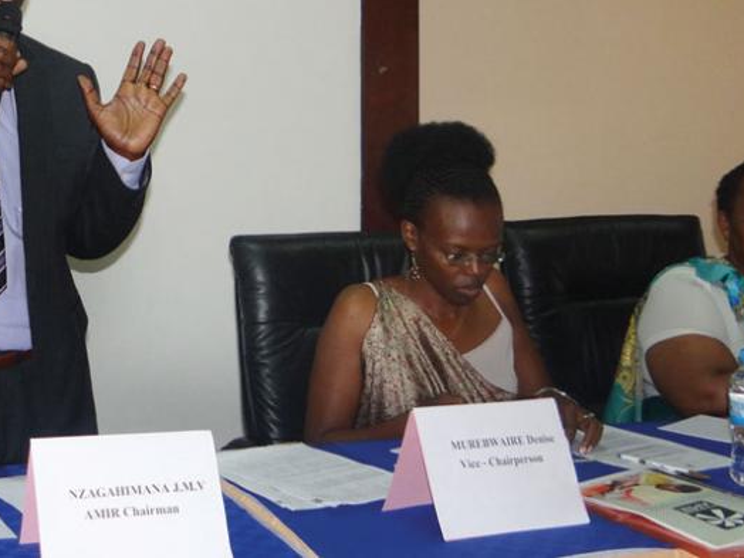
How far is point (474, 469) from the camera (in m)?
1.797
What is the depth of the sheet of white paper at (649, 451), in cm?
221.1
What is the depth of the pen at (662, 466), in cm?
208.0
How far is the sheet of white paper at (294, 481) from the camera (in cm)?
201.4
